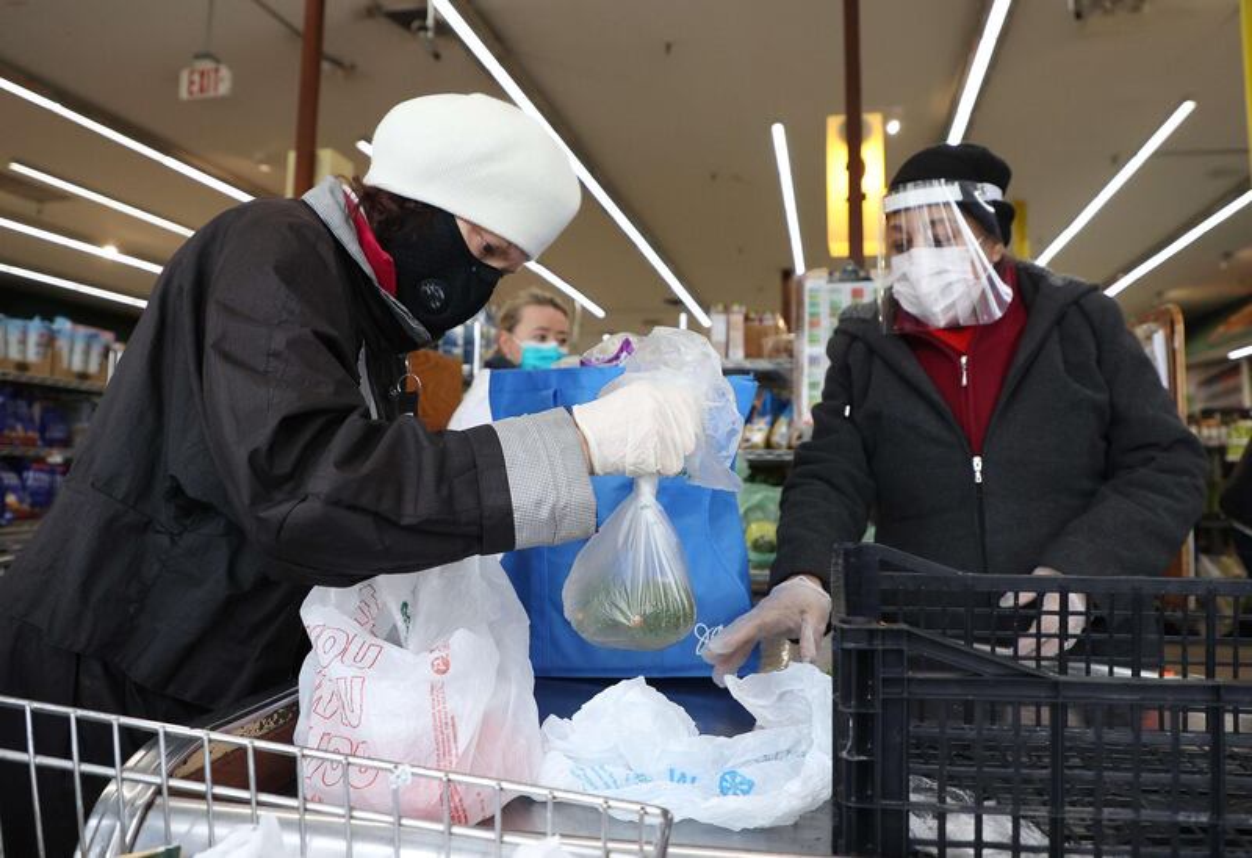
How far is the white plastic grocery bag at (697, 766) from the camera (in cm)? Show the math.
Opposite edges: (539, 772), (832, 744)
Real span ≈ 31.6 cm
Apparent span = √((832 − 539)² + (772 − 744)²) = 294 px
Focal length ≈ 960 px
Depth = focal length × real span ÷ apparent span = 960 × 31.6 ÷ 294 = 103.2 cm
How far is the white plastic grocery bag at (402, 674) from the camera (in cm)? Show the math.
Opposite edges: (467, 558), (467, 824)
Real span ≈ 25.4 cm
Apparent span = 824 − 558 = 266 px
Depth = focal length × real span ÷ apparent span = 960 × 25.4 ÷ 266 = 91.7 cm
